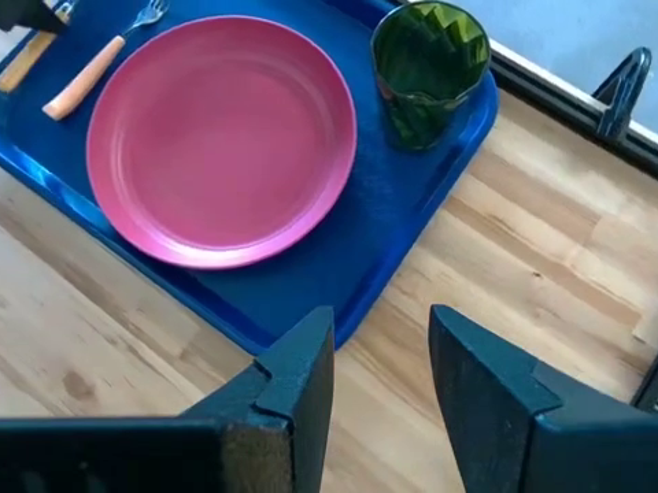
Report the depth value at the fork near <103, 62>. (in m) It's 0.47 m away.
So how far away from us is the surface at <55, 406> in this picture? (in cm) Estimated at 41 cm.
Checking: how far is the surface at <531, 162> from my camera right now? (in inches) Close to 17 in.
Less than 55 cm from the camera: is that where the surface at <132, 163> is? yes
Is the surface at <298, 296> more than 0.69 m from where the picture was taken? no
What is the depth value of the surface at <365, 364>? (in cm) Approximately 40 cm.
